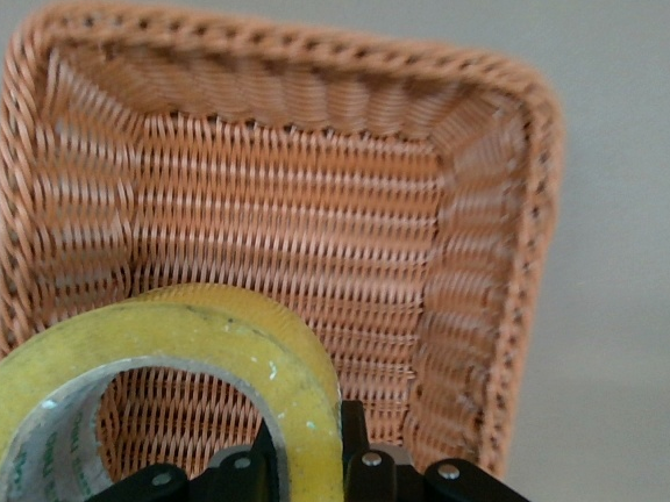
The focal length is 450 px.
Question: camera to the spot at pixel x=33, y=450 distance pls
In inches, please.
Answer: The z-distance from the camera to the spot at pixel x=33, y=450 is 4.8 inches.

Question: Depth of the spot at pixel x=383, y=302 from the viewer in inches?
Answer: The distance between the lens and the spot at pixel x=383, y=302 is 10.3 inches.

Question: I'd like to know which is nearer the camera: the tape @ x=205, y=353 or the basket @ x=321, y=226.
Answer: Of the tape @ x=205, y=353 and the basket @ x=321, y=226, the shallower in depth is the tape.

Question: Let me know whether the spot at pixel x=634, y=377 is farther from the camera than 6 inches.
Answer: Yep

Question: How far away from the viewer does the spot at pixel x=64, y=483 sit in inches?
Answer: The spot at pixel x=64, y=483 sits 5.6 inches from the camera.

Question: How far away from the viewer does the spot at pixel x=599, y=404 sit in inches?
Answer: Judging by eye, the spot at pixel x=599, y=404 is 10.9 inches from the camera.

Question: How far is the spot at pixel x=303, y=119 from where the picture was taken in inches?
Answer: The range from the camera to the spot at pixel x=303, y=119 is 9.5 inches.

